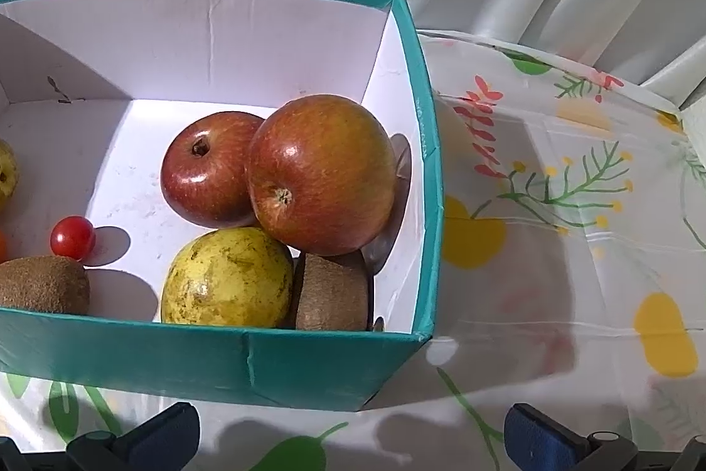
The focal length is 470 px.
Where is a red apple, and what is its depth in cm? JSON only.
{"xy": [320, 165], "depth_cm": 16.9}
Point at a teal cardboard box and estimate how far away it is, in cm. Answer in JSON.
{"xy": [91, 68], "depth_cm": 26.0}
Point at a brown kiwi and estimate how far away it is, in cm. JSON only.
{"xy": [49, 284], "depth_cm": 18.9}
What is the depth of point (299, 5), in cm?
23.1
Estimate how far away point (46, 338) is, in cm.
13.7
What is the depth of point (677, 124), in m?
0.424
